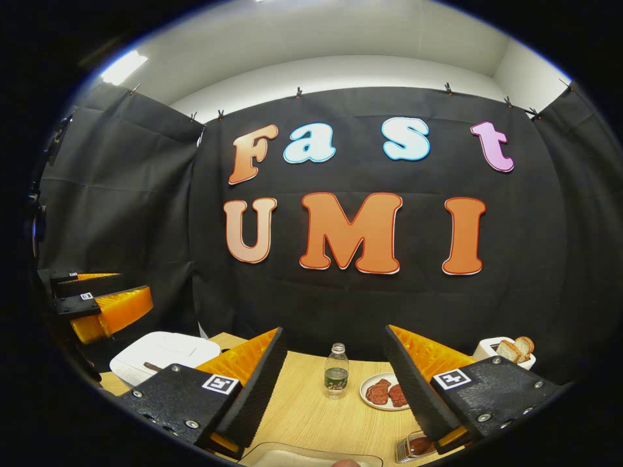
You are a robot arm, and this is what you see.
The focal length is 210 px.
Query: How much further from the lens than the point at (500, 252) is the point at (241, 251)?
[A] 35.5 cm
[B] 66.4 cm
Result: A
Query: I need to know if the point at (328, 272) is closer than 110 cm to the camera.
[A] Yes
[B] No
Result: A
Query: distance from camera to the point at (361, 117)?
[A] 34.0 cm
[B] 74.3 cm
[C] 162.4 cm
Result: B
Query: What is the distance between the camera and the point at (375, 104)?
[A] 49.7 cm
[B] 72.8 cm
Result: B
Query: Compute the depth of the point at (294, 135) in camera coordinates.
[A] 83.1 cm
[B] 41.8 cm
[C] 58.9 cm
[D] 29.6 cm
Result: A
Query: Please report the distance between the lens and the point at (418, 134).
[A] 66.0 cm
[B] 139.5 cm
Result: A
